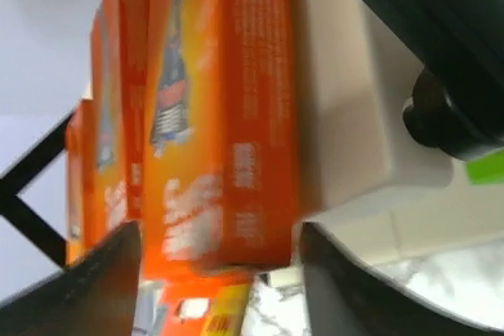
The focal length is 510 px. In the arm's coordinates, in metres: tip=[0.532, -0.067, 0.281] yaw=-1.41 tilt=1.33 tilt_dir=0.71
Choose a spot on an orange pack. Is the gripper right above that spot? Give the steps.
Orange pack: pixel (219, 124)
Where the gripper would land: (221, 233)
Offset right in the picture ≈ 0.003 m
Offset up in the picture ≈ 0.032 m
Picture right, in the arm's axes = (cos(yaw), sin(yaw)) = (cos(-1.41), sin(-1.41)) = (0.160, -0.987)
Picture up, in the arm's axes = (-sin(yaw), cos(yaw)) = (0.987, 0.160)
Move = offset right · picture right + offset up · picture up = 0.003 · (0.160, -0.987) + 0.032 · (0.987, 0.160) = (0.032, 0.002) m
New position = tip + move = (0.532, -0.067) + (0.032, 0.002) = (0.564, -0.065) m
Distance to move = √(0.032² + 0.002²) = 0.032 m
Lined up (within 0.02 m)? 0.032 ≥ 0.02, so no
